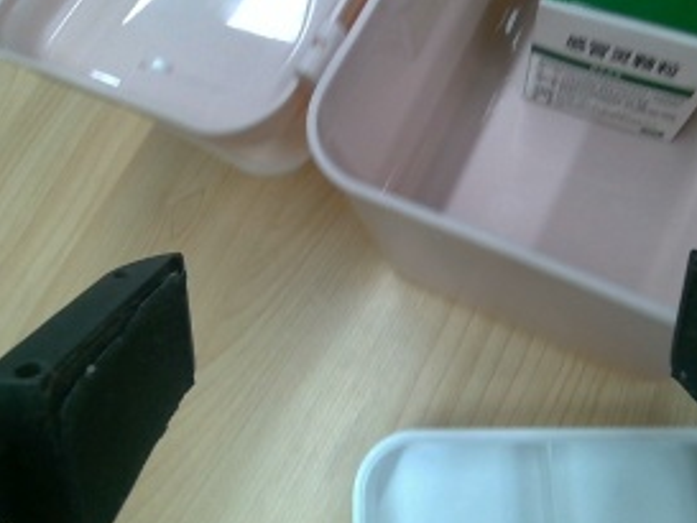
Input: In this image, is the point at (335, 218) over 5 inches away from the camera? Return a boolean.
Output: true
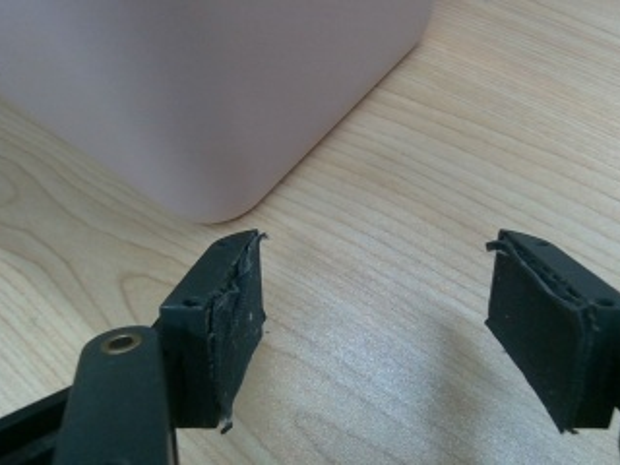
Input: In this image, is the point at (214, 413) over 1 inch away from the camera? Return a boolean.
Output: true
